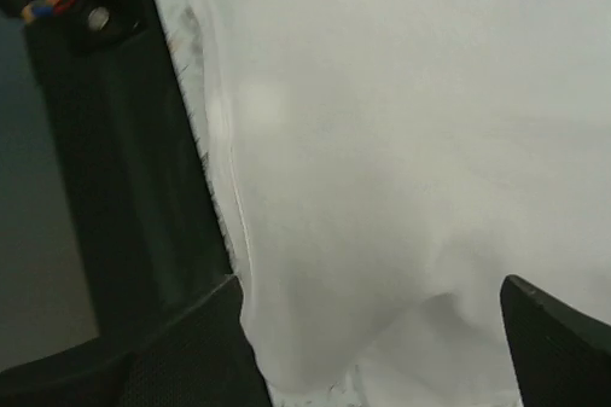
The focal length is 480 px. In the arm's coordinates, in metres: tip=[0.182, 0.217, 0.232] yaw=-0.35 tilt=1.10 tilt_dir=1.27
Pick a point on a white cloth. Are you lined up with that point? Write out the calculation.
White cloth: at (451, 111)
Going straight down, the gripper lands at: (402, 313)
Error right in the picture ≈ 0.038 m
Error up in the picture ≈ 0.145 m
Picture right, in the arm's axes = (cos(yaw), sin(yaw)) = (cos(-0.35), sin(-0.35)) = (0.939, -0.343)
Picture up, in the arm's axes = (-sin(yaw), cos(yaw)) = (0.343, 0.939)
Move = error right × picture right + error up × picture up = 0.038 × (0.939, -0.343) + 0.145 × (0.343, 0.939) = (0.085, 0.123) m
Target = tip + move = (0.182, 0.217) + (0.085, 0.123) = (0.267, 0.340) m
Length of the move = √(0.085² + 0.123²) = 0.150 m
Lined up (within 0.02 m)? 0.150 ≥ 0.02, so no
